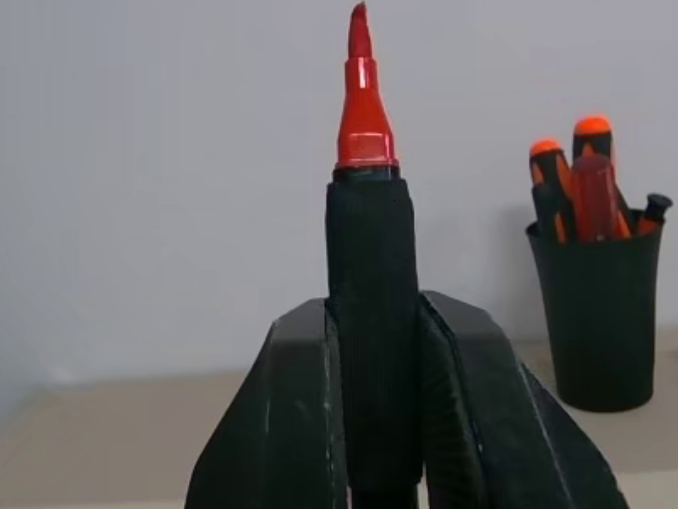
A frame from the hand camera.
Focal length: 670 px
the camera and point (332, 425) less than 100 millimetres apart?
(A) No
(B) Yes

B

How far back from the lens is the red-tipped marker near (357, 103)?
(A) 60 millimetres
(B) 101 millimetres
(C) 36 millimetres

B

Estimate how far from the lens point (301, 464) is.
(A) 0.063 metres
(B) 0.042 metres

A

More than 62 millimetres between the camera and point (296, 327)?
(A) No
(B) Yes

B

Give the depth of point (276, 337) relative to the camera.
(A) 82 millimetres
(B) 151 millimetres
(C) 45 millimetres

A

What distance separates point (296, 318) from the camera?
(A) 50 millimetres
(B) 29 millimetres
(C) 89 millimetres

C

